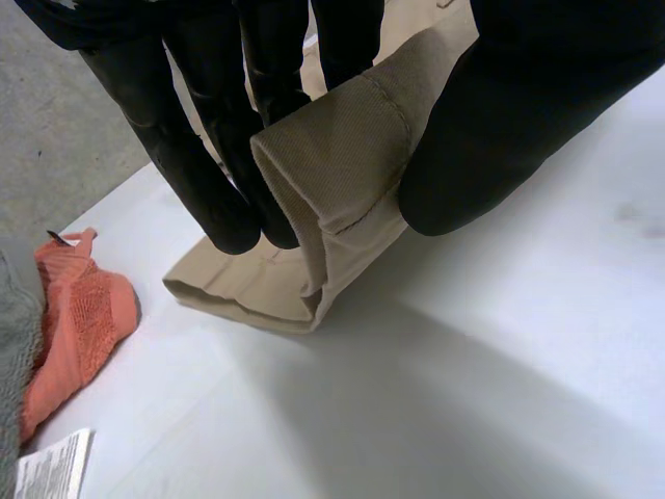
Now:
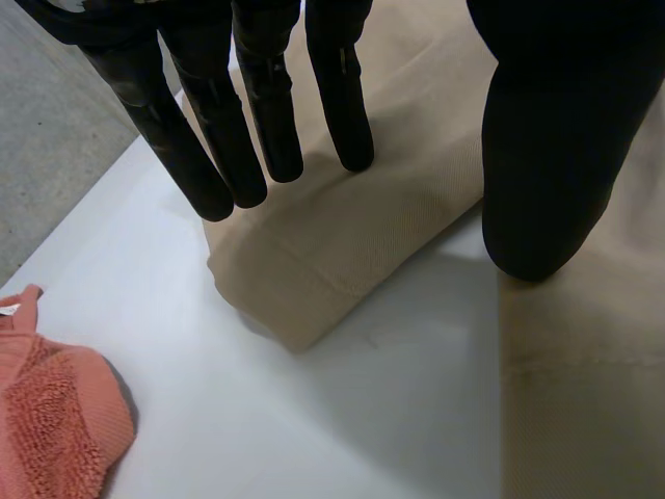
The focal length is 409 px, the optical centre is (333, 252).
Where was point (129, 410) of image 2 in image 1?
[137, 312]
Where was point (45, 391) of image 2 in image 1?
[93, 289]
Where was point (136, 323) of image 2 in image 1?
[154, 265]
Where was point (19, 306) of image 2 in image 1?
[79, 241]
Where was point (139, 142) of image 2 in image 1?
hidden
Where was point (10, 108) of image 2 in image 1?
[103, 93]
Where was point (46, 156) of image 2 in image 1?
[120, 133]
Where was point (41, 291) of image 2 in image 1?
[96, 234]
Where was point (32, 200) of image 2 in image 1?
[103, 164]
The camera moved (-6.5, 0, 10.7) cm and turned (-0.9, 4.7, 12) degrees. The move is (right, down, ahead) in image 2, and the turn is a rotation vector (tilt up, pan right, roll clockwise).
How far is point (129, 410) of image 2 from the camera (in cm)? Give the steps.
In image 1: (137, 312)
Lens distortion: small
With the camera's turn undone = (137, 312) rotated by (0.9, -4.7, -12) degrees = (112, 352)
Disparity in y = 352 - 410 = -58 px
Pixels from centre = 352 - 252 = 100 px
Depth = (focal length * move down - pixels from centre * move ahead) / disparity = (409 * 0 - 100 * 10.7) / (-58) = (0 - 1070) / (-58) = -1070 / (-58) = 18.4 cm
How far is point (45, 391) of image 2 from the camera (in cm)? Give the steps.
In image 1: (93, 289)
Lens distortion: small
With the camera's turn undone = (93, 289) rotated by (0.9, -4.7, -12) degrees = (60, 340)
Disparity in y = 340 - 391 = -51 px
Pixels from centre = 340 - 252 = 88 px
Depth = (focal length * move down - pixels from centre * move ahead) / disparity = (409 * 0 - 88 * 10.7) / (-51) = (0 - 941.6) / (-51) = -941.6 / (-51) = 18.5 cm
